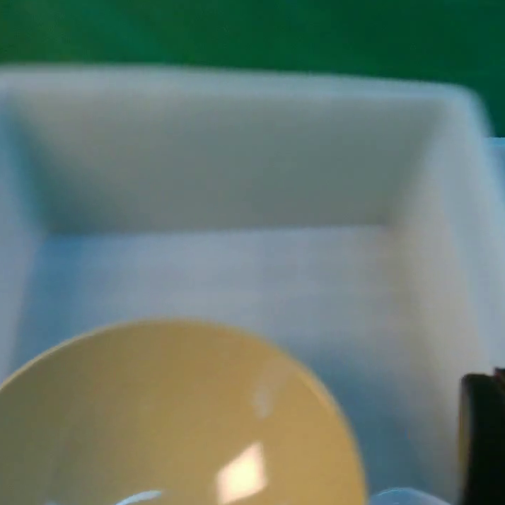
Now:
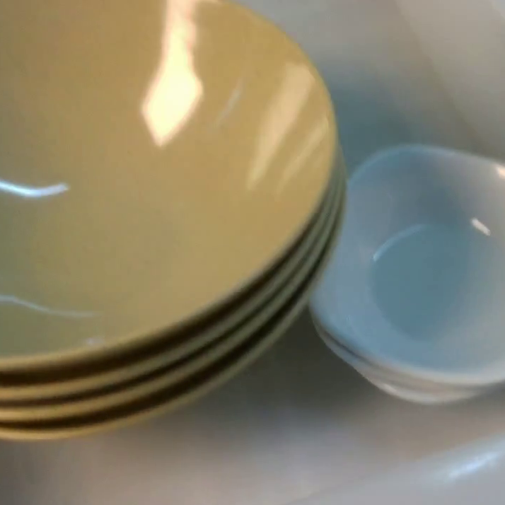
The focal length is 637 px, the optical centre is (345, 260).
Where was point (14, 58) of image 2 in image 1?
[108, 401]
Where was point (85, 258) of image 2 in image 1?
out of view
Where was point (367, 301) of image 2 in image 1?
out of view
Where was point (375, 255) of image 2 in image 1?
out of view
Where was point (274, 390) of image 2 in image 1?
out of view
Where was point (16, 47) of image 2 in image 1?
[112, 393]
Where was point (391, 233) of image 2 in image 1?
out of view
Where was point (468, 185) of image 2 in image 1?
out of view
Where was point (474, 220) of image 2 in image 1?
out of view
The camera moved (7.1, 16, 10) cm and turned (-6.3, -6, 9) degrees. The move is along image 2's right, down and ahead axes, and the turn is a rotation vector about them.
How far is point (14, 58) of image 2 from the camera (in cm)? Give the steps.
Match in image 1: (108, 401)
Lens distortion: small
With the camera's turn undone = (108, 401) rotated by (6.3, 6, -9) degrees = (203, 354)
Parallax in y = 354 - 58 = 296 px
Pixels from centre = 354 - 260 = 94 px
Depth = (focal length * move down - pixels from centre * move ahead) / parallax = (637 * 16 - 94 * 10) / 296 = (10192 - 940) / 296 = 9252 / 296 = 31.3 cm
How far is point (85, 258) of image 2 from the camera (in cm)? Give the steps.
Match in image 1: out of view, so can't triangulate
Depth by eye ≈ 31.7 cm
